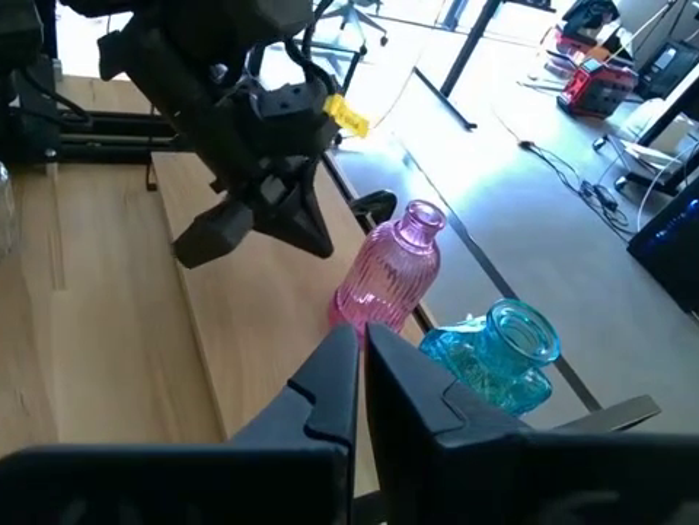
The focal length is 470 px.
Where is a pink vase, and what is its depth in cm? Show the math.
Position in the image: (391, 274)
Opposite edges: (360, 251), (425, 290)
Apparent span = √((425 - 360)² + (290 - 251)²) = 76 px
Physical span ≈ 5.6 cm
Depth = focal length × physical span / apparent span = 470 × 5.6 / 76 = 34.6 cm
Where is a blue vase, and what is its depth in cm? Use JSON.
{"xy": [495, 349], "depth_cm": 28.3}
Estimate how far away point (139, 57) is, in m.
0.291
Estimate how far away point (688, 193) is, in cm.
242.7
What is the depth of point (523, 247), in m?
2.323
